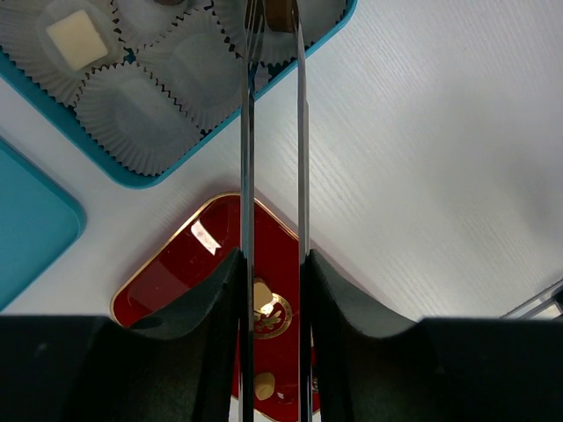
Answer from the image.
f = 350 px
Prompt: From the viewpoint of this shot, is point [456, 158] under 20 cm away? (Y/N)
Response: N

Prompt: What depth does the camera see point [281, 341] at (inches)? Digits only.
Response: 13.6

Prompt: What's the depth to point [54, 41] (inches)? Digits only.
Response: 8.3

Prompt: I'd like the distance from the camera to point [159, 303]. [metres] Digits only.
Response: 0.316

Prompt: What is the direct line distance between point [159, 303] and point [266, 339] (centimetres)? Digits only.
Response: 10.9

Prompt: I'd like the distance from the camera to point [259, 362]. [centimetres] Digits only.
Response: 35.3

